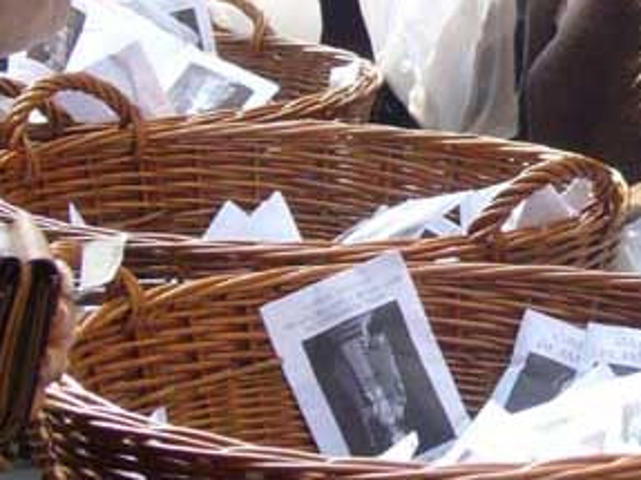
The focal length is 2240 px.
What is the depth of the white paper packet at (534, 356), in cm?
210.9
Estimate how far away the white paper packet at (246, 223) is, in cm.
256.8
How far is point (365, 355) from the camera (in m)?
2.047
